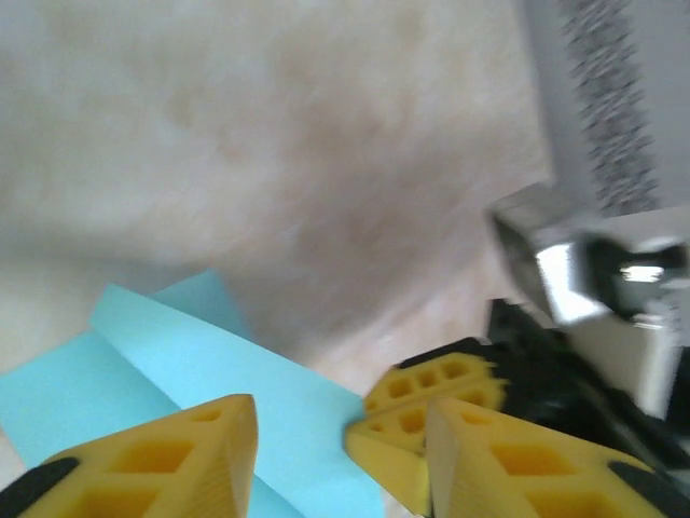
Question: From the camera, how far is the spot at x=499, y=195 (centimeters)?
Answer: 45.6 centimeters

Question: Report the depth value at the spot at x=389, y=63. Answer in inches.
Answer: 13.0 inches

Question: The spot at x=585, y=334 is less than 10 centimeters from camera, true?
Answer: no

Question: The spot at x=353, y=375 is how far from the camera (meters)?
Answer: 0.267 meters

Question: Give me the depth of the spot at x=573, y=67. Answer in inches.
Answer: 23.2 inches

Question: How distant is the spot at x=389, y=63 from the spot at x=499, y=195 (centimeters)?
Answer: 20.1 centimeters

